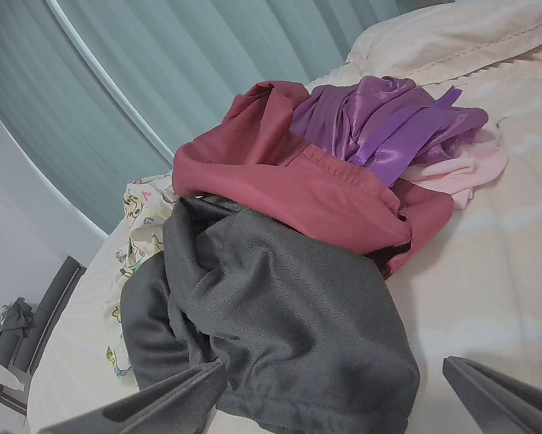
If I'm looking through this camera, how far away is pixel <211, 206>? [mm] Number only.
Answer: 180
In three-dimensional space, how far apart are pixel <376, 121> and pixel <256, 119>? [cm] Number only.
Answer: 12.8
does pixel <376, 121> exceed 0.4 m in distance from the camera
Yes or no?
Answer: No.
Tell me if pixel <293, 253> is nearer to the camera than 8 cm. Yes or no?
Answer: No.
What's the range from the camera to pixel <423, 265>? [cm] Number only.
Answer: 12.9
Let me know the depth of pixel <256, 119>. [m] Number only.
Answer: 0.258
